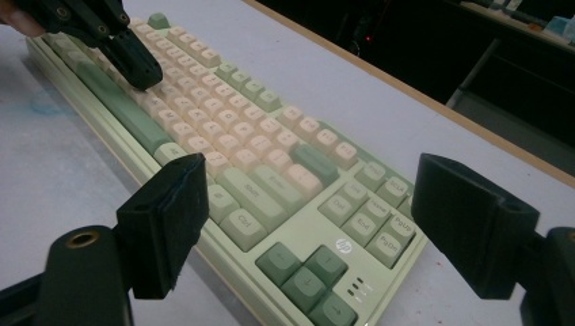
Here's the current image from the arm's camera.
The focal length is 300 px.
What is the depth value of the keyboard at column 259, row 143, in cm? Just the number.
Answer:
22.0
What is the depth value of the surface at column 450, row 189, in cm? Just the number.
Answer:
8.2
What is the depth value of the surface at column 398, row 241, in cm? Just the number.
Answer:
18.5
